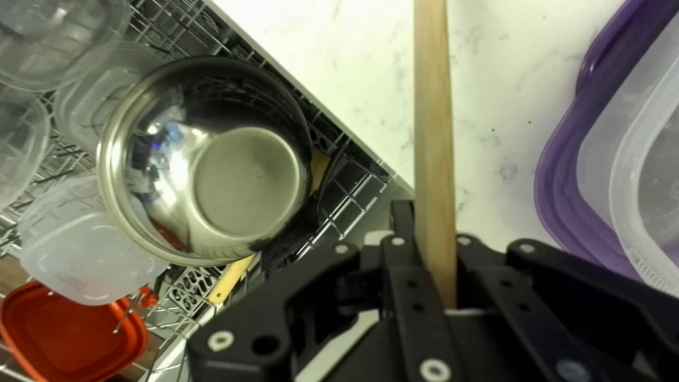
Estimate the steel bowl's real width, not how big it looks in the image. Give it in mm. Tell me briefly.
The steel bowl has a width of 270 millimeters.
Compute the depth of the steel bowl in camera coordinates. Give it in mm. Tell me briefly.
The distance from the camera to the steel bowl is 420 millimeters.
How far is the purple-rimmed container at (576, 227) from where the picture was taken in mm? Tell me briefly.
In this image, the depth of the purple-rimmed container at (576, 227) is roughly 232 millimeters.
